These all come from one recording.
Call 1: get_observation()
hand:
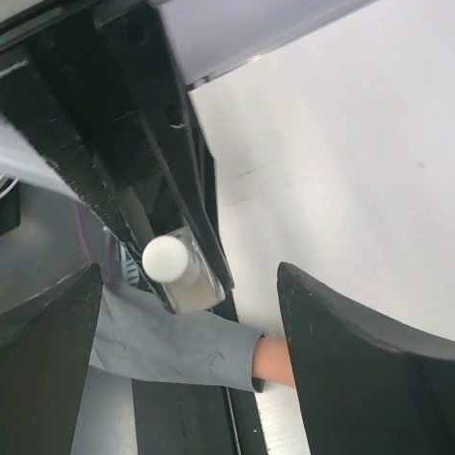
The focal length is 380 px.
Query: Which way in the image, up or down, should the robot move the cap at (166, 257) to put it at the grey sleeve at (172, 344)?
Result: down
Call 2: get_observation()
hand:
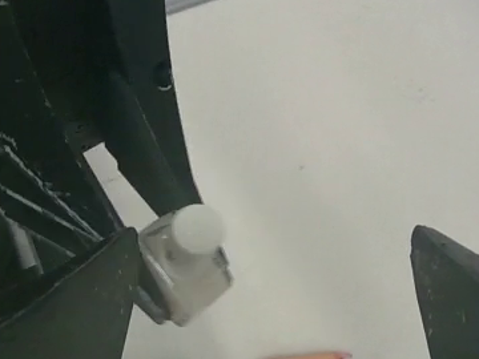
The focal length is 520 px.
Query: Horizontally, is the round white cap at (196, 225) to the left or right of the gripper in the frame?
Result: left
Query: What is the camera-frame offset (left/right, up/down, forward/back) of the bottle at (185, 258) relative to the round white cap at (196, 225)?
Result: 3 mm to the left, 11 mm down and 2 mm back
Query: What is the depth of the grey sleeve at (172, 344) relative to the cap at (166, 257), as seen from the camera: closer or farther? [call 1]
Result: farther
